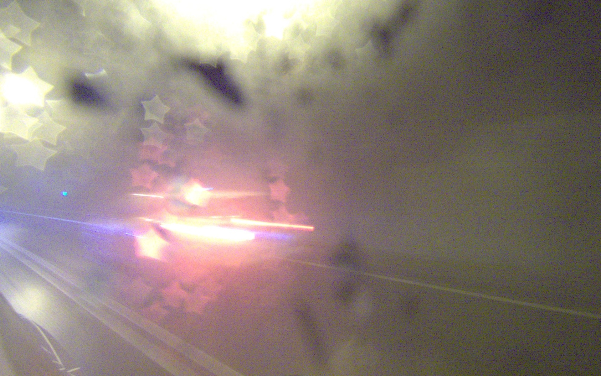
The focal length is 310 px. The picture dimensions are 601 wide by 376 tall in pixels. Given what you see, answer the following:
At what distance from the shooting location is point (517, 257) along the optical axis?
5291 millimetres

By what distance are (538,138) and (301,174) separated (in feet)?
17.2

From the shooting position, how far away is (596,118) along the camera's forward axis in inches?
188

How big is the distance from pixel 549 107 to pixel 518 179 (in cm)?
122

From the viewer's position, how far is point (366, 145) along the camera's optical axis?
24.3 ft

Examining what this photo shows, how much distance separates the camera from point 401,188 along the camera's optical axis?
6.83 meters

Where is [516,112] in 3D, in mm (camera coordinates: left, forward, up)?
(-3834, 5426, 1254)

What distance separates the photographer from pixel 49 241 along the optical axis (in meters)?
10.0

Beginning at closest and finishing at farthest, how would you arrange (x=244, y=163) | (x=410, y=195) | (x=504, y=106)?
(x=504, y=106) → (x=410, y=195) → (x=244, y=163)

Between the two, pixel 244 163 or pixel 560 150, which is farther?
pixel 244 163

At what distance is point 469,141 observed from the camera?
5.95 meters

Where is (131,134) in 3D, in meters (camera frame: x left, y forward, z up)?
(9.22, 17.58, 2.84)

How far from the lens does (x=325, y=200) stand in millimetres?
8195

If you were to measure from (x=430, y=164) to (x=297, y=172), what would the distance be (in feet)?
12.0

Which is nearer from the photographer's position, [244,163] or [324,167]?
[324,167]

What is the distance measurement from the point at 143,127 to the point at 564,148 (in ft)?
46.9

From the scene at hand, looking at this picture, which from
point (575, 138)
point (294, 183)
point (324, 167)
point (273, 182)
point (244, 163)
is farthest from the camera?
point (244, 163)

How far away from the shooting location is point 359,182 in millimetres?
7517

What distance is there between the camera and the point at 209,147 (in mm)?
11454

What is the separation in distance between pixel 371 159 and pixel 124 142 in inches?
708

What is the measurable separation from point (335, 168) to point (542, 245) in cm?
443

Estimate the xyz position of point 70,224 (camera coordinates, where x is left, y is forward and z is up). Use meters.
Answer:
(11.95, 16.57, -1.92)

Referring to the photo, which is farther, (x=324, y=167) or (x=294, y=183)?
(x=294, y=183)
